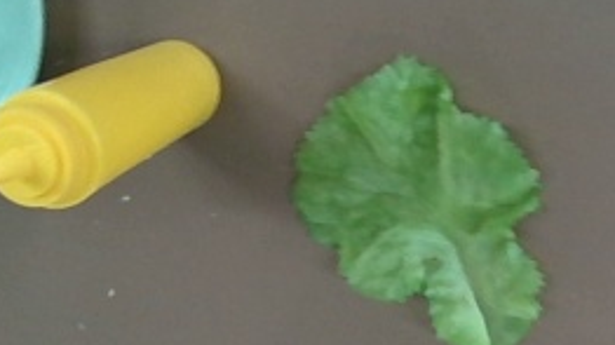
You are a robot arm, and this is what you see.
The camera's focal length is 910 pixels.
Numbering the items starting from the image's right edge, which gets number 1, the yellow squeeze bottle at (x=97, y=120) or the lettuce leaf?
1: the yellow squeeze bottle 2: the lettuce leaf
2
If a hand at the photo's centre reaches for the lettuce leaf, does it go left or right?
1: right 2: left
1
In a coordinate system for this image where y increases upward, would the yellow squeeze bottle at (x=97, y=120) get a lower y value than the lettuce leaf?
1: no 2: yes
1
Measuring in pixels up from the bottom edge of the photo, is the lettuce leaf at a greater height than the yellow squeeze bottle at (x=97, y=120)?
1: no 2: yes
1
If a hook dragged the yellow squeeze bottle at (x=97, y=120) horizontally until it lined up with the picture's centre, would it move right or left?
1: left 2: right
2
